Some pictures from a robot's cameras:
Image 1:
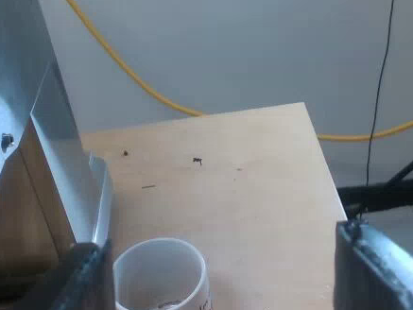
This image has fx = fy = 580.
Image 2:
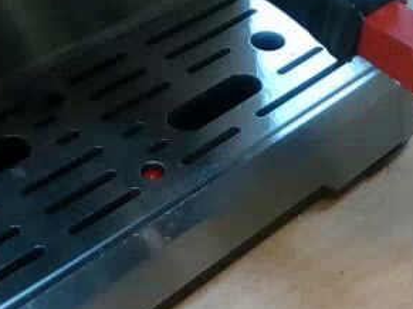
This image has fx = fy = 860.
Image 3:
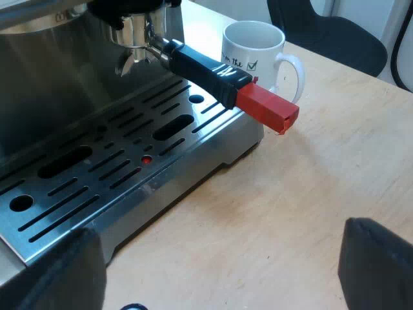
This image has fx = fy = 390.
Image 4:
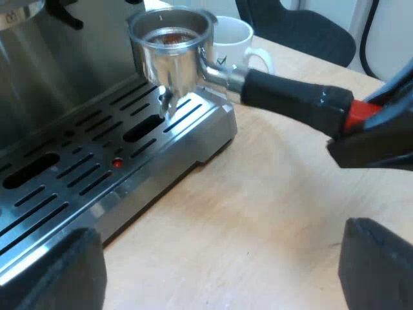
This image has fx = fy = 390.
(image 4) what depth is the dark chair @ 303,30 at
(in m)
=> Approximately 1.109 m.
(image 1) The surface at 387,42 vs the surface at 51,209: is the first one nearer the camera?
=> No.
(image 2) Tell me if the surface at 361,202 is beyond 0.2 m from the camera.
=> Yes.
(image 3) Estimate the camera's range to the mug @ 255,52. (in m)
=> Approximately 0.482 m.
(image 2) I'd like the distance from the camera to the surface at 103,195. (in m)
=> Approximately 0.373 m.
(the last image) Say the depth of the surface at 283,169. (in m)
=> Approximately 0.459 m.
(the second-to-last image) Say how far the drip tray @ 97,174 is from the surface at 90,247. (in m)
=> Approximately 0.270 m.
